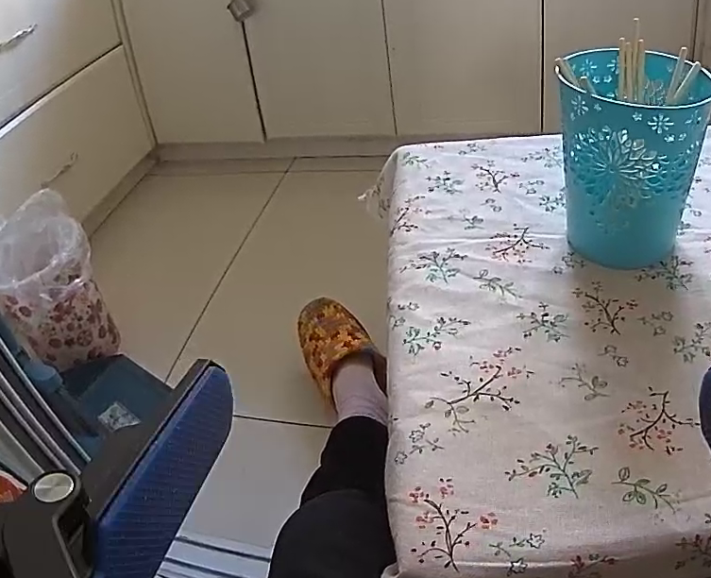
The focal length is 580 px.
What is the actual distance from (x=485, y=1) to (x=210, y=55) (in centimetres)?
72.4

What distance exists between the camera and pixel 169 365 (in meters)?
1.074

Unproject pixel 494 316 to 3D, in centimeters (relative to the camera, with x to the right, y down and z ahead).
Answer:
(10.8, 2.3, 44.9)

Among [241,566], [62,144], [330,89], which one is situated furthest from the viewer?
[330,89]

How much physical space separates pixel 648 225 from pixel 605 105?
0.112 m

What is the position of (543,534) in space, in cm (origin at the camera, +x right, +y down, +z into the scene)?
(10.1, 14.5, 30.3)

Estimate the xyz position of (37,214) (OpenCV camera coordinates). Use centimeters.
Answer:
(-63.2, -11.9, 101.6)

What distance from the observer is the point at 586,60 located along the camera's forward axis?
0.441 meters

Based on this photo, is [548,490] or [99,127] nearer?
[548,490]

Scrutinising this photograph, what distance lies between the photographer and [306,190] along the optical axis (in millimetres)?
1469

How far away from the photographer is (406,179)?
61.5 centimetres

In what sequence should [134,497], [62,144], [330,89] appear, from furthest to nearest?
[330,89] → [62,144] → [134,497]

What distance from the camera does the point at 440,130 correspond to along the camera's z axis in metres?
1.412

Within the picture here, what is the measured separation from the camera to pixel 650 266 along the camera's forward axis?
46.0 cm

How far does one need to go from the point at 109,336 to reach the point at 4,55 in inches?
24.78

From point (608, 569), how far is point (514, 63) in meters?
1.207

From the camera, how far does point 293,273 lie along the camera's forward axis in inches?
48.18

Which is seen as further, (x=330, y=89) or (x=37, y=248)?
(x=330, y=89)

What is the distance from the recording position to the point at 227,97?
1489mm

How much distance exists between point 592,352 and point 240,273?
0.955m

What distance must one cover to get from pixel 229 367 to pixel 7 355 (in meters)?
0.500

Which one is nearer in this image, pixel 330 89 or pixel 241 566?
pixel 241 566

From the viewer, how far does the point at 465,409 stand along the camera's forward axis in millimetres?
386
